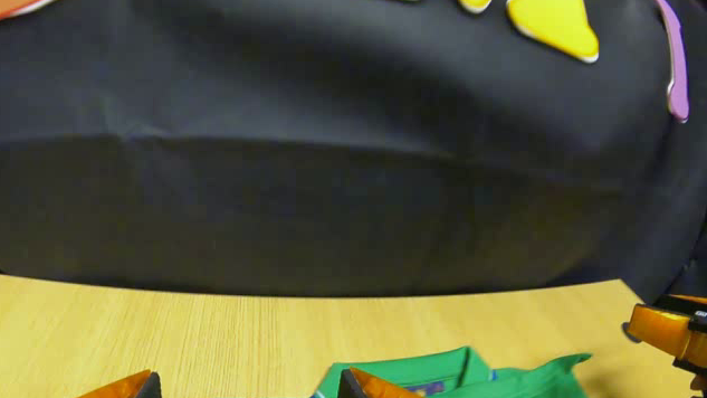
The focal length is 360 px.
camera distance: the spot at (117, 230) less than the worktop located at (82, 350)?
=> no
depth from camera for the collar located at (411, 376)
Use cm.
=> 27.3 centimeters
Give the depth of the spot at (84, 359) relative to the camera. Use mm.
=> 203 millimeters
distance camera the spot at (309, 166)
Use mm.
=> 311 millimeters
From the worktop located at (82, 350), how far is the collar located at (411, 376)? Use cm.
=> 29.0 centimeters
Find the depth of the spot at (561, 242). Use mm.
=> 425 millimeters
